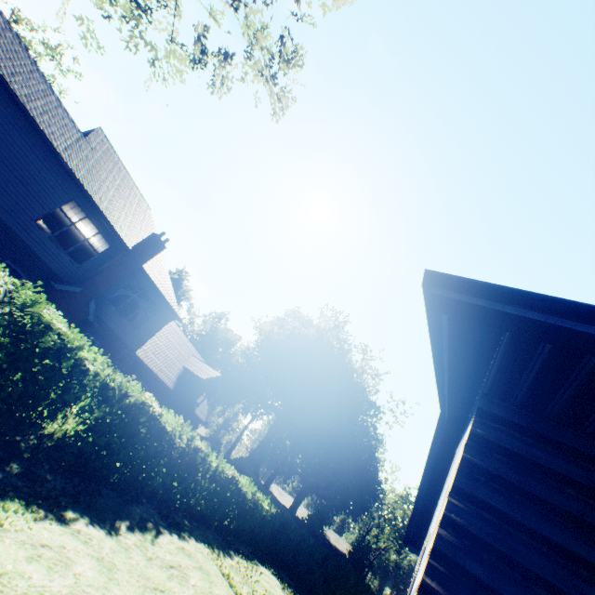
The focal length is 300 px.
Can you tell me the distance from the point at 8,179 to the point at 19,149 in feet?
4.41

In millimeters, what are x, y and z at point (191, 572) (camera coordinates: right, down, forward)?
(-2818, 7272, 7875)

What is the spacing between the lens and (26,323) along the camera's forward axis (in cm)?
638

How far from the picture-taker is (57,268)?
1451cm

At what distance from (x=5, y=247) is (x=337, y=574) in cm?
2513

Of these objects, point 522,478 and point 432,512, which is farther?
point 432,512

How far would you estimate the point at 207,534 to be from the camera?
1222cm

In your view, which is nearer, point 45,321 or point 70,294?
point 45,321

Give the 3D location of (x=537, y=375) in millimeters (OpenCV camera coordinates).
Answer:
(1870, 604, 2314)

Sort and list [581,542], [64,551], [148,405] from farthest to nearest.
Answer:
[148,405], [64,551], [581,542]

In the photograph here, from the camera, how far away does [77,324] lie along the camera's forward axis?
1589 centimetres

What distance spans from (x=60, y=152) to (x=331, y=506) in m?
69.4

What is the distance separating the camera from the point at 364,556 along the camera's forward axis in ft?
148

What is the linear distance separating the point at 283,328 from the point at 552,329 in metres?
56.8

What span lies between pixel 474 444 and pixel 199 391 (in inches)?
985

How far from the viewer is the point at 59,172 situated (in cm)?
1361

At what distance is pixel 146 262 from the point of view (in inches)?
682

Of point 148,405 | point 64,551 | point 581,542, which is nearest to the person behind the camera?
point 581,542

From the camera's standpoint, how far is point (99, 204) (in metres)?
15.1

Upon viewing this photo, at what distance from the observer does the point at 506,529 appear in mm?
2113

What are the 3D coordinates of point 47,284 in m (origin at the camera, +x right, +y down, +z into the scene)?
(-12.08, -0.61, 14.40)

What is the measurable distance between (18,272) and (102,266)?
11.1 ft

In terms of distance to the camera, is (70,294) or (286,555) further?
(286,555)
